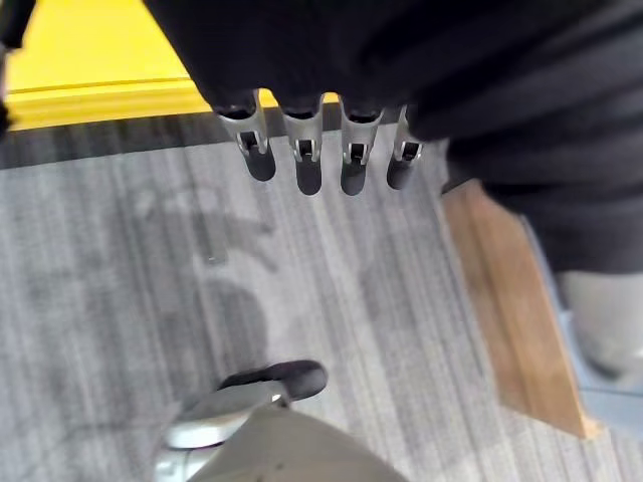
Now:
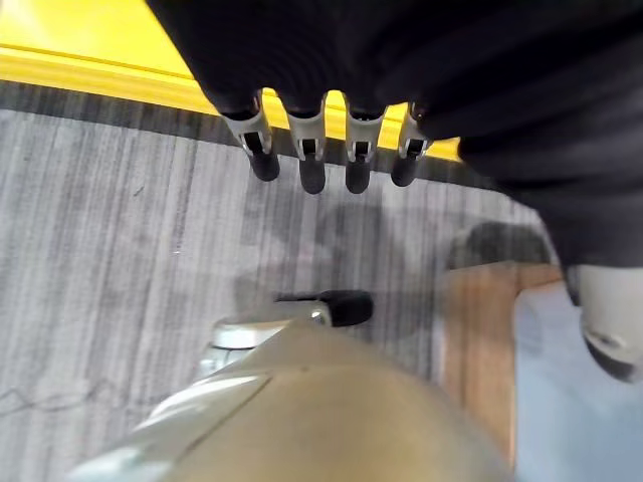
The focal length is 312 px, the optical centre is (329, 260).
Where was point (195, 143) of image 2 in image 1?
[184, 151]
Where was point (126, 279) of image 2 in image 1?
[177, 297]
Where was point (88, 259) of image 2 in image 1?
[132, 293]
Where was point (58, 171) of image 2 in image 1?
[57, 220]
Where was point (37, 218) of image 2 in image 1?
[58, 273]
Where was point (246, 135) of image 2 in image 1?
on the gripper
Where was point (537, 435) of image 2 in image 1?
hidden
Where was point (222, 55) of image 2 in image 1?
on the gripper
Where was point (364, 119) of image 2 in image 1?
on the gripper
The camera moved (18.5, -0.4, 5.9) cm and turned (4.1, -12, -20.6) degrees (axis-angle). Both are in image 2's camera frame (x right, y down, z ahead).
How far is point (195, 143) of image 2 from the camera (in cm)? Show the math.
Match in image 1: (184, 151)
Lens distortion: small
Without the rotation = (184, 151) rotated by (-4.1, 12, 20.6) degrees = (297, 151)
Shift in x = 297 - 195 = 102 px
Pixels from centre = 297 - 329 = -32 px
Depth = (focal length * move right - pixels from centre * move ahead) / shift = (312 * 18.5 - (-32) * 5.9) / 102 = (5772 - (-188.8)) / 102 = 5960.8 / 102 = 58.4 cm
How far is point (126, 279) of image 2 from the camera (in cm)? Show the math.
Match in image 1: (177, 297)
Lens distortion: small
Without the rotation = (177, 297) rotated by (-4.1, 12, 20.6) degrees = (243, 275)
Shift in x = 243 - 126 = 117 px
Pixels from centre = 243 - 329 = -86 px
Depth = (focal length * move right - pixels from centre * move ahead) / shift = (312 * 18.5 - (-86) * 5.9) / 117 = (5772 - (-507.4)) / 117 = 6279.4 / 117 = 53.7 cm
